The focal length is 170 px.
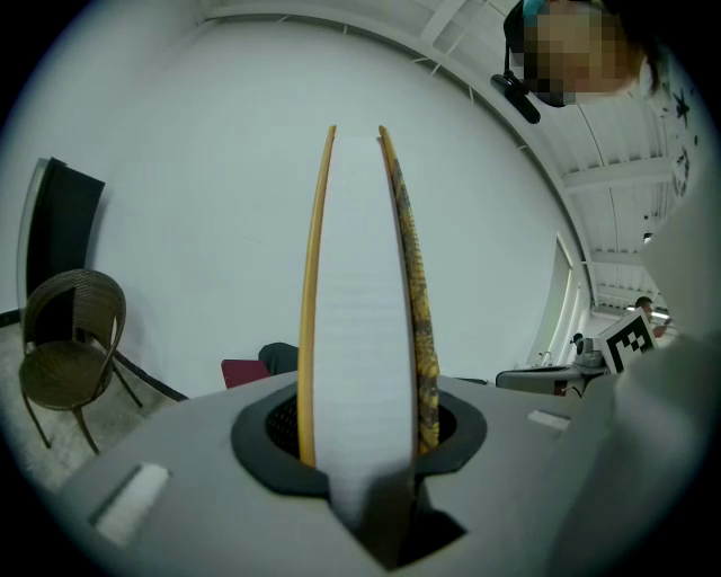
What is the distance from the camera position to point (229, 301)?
59.7 cm

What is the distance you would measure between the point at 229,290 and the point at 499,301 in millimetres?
1540

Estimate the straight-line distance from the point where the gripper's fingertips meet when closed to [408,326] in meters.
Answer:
0.052

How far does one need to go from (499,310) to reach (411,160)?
110.3 centimetres

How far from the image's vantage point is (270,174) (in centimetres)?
57.9

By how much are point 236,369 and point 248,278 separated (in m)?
0.341

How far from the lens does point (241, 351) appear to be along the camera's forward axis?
0.626 m

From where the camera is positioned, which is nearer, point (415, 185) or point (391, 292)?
point (391, 292)

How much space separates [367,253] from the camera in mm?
87

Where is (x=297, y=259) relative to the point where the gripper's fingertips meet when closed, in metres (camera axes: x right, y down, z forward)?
(-0.250, -0.159, 0.540)

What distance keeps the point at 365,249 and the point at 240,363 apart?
0.662 meters

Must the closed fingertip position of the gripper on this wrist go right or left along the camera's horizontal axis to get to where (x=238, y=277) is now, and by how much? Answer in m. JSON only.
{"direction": "left", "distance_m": 0.491}

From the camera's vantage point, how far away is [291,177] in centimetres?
60.2

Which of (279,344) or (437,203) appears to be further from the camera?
(437,203)

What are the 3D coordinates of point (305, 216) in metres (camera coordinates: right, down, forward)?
(-0.213, -0.279, 0.638)

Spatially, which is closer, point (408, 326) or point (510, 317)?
point (408, 326)

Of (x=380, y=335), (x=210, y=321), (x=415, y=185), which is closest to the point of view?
(x=380, y=335)

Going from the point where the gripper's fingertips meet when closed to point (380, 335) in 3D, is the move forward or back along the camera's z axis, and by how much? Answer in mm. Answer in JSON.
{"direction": "back", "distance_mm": 37}

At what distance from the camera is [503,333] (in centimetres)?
102.6

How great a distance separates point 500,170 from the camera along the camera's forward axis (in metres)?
0.876

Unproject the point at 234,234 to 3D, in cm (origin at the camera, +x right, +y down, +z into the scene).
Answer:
(-49.5, -20.5, 57.6)

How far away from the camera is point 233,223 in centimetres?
56.9

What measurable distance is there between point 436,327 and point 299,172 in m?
0.985

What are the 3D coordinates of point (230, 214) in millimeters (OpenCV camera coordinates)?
(-518, -289, 560)

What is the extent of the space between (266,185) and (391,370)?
0.785 m

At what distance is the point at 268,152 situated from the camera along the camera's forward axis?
22.10 inches

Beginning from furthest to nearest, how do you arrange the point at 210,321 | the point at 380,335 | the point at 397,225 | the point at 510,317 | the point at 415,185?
1. the point at 510,317
2. the point at 415,185
3. the point at 210,321
4. the point at 397,225
5. the point at 380,335
